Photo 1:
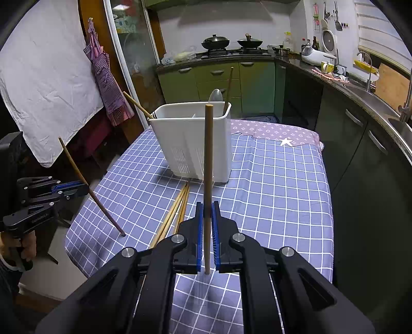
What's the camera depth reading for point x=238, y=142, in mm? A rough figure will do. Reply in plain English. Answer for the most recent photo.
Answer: The camera is separated from point x=238, y=142 by 431 millimeters.
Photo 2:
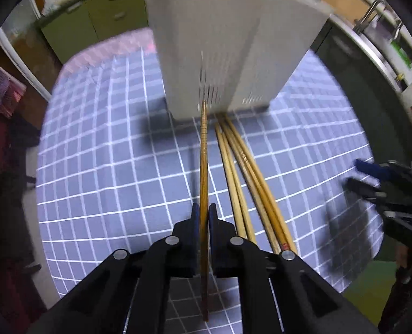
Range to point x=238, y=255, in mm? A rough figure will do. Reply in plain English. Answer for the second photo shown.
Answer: Looking through the camera, point x=238, y=255 is about 75 millimeters away.
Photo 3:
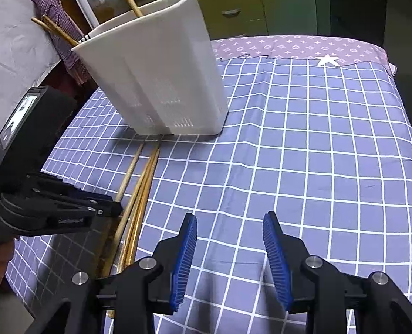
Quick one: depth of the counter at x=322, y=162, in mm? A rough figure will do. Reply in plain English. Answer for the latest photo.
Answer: The distance between the lens and the counter at x=322, y=162 is 208 millimeters.
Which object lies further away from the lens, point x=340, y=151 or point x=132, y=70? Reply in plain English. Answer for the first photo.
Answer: Of point x=340, y=151 and point x=132, y=70, the more distant from the viewpoint is point x=132, y=70.
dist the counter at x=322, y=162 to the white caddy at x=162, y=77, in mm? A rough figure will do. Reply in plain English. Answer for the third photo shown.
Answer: The 3D distance between the counter at x=322, y=162 and the white caddy at x=162, y=77 comes to 180 millimeters.
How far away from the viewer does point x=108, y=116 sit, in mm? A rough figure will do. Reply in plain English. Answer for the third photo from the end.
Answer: From the lens, point x=108, y=116 is about 1191 millimeters away.
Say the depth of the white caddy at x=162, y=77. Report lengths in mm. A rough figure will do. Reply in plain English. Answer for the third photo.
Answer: The white caddy at x=162, y=77 lies at roughly 210 millimeters from the camera.
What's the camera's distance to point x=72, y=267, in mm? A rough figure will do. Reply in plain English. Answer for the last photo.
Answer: Relative to the camera, point x=72, y=267 sits at a depth of 231 millimeters.
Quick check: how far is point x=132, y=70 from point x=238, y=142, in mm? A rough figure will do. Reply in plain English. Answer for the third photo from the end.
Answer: Straight-line distance, point x=132, y=70 to point x=238, y=142: 1226 millimeters.
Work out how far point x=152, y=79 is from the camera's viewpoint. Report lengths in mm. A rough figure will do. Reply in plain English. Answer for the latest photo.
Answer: The depth of point x=152, y=79 is 216 millimeters.
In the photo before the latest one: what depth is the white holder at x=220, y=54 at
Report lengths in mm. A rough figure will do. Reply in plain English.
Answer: The scene depth at the white holder at x=220, y=54 is 105 millimeters.
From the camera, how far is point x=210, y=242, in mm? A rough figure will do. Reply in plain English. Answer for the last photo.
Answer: The estimated depth of point x=210, y=242 from the camera is 201 millimeters.
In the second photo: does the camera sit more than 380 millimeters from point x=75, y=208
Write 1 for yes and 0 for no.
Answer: 0
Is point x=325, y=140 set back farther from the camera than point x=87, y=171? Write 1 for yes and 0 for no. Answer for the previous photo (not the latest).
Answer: 1
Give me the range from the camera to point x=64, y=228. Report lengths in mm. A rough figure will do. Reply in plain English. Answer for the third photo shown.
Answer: The distance from the camera to point x=64, y=228 is 153 millimeters.
